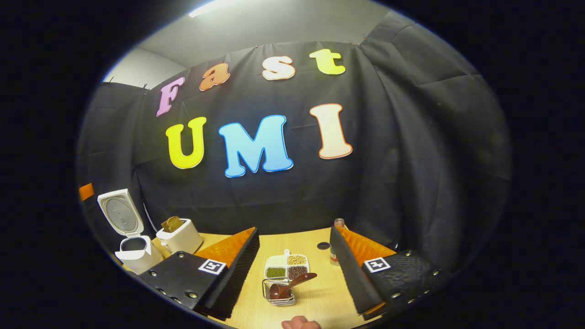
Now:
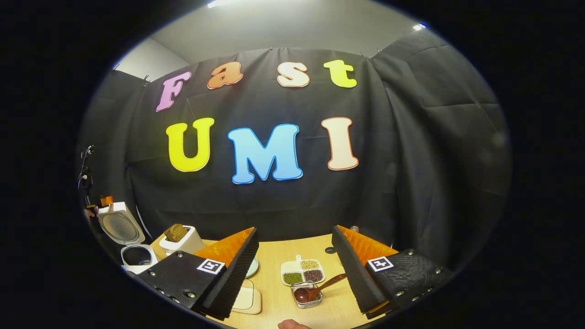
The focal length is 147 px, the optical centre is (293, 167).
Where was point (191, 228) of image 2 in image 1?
[187, 221]
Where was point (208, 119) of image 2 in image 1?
[201, 118]
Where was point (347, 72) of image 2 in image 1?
[334, 60]
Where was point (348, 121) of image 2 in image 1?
[338, 107]
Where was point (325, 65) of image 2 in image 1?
[311, 55]
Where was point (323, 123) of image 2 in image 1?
[312, 111]
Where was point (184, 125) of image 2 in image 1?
[181, 126]
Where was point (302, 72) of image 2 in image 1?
[288, 64]
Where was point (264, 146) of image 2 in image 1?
[253, 139]
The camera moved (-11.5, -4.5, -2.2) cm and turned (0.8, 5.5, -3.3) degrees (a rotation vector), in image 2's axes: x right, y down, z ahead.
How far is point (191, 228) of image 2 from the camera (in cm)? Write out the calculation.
In image 1: (187, 221)
Lens distortion: too large to triangulate
Depth ≈ 49.8 cm
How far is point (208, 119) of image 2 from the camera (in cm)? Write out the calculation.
In image 1: (201, 118)
Lens distortion: too large to triangulate
Depth ≈ 64.3 cm
